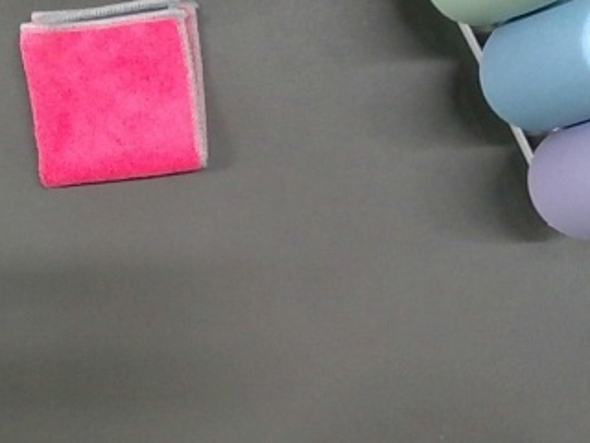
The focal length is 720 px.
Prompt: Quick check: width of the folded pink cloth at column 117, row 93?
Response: Probably around 12.3 centimetres.

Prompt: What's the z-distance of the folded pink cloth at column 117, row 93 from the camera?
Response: 50.4 centimetres or so.

